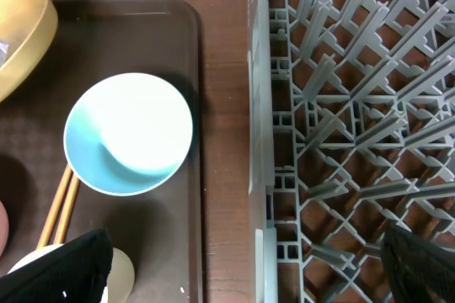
In the image, to move the yellow plate near column 19, row 21 to the blue bowl near column 124, row 161, is the direction down or up?
1. up 2. down
Answer: 2. down
Which way along the image's horizontal axis does the blue bowl near column 124, row 161 need to go to meet the yellow plate near column 19, row 21? Select left or right.
1. left 2. right
Answer: 1. left
